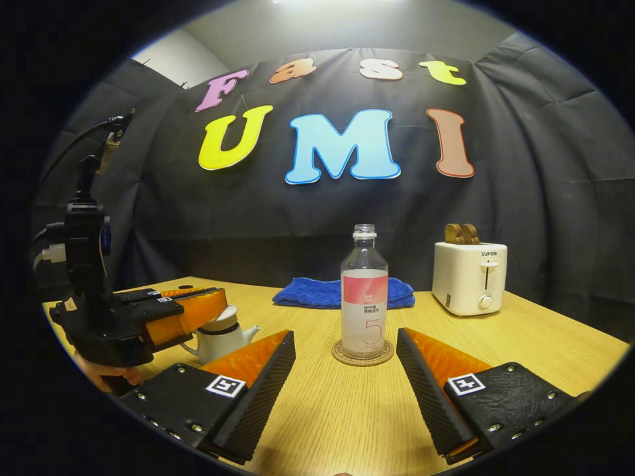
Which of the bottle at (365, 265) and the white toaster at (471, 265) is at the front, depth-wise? The bottle.
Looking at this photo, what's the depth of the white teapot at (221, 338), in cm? 18.9 cm.
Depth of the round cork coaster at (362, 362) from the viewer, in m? 0.241 m.
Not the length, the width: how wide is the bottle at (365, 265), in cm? 5.6 cm.
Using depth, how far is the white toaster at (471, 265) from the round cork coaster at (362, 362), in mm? 281 mm.
